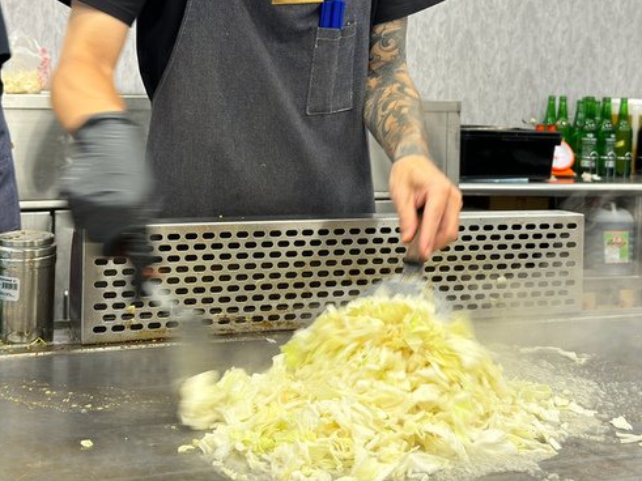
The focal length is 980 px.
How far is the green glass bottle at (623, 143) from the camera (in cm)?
463.7
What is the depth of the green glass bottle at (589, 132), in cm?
450.0
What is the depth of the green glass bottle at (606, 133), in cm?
451.6
